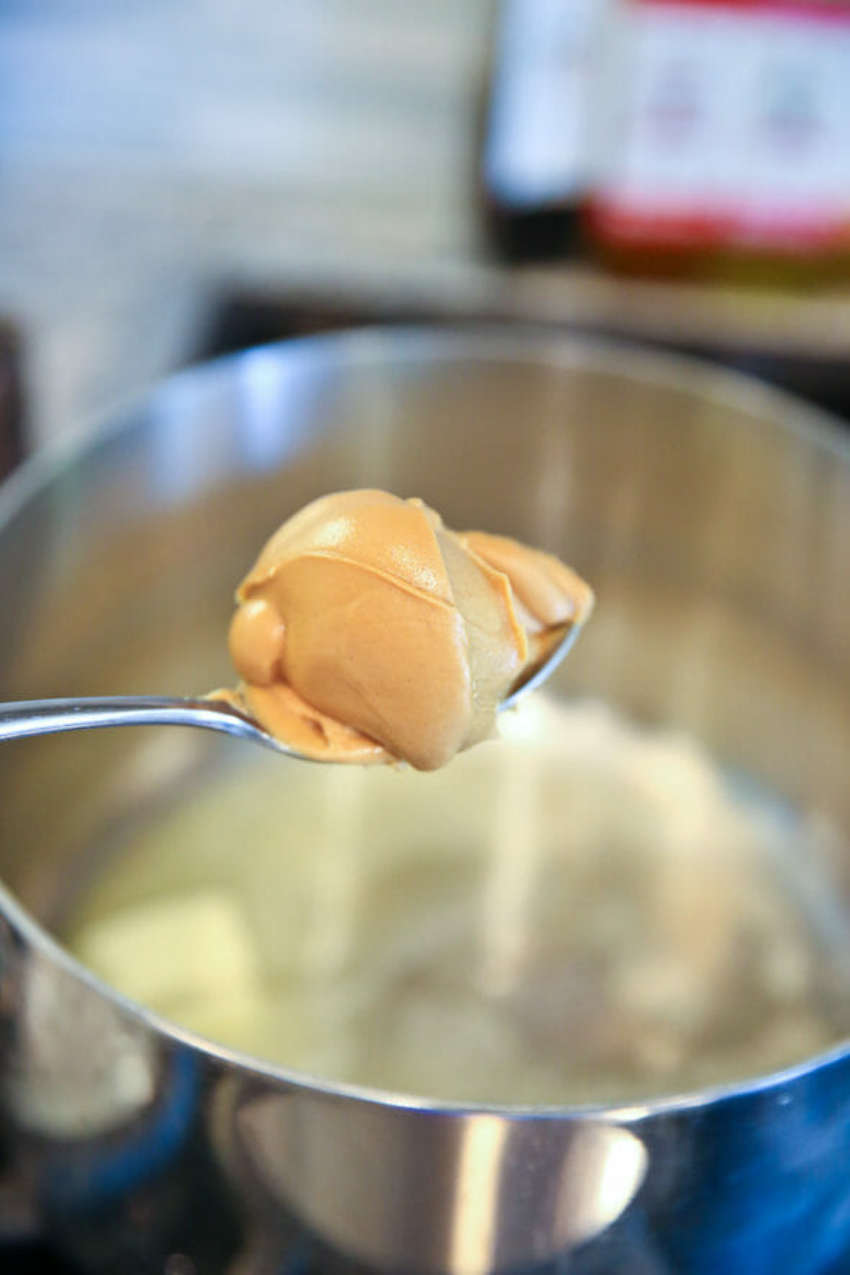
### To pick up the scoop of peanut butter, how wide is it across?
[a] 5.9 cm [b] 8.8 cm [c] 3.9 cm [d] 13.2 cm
a

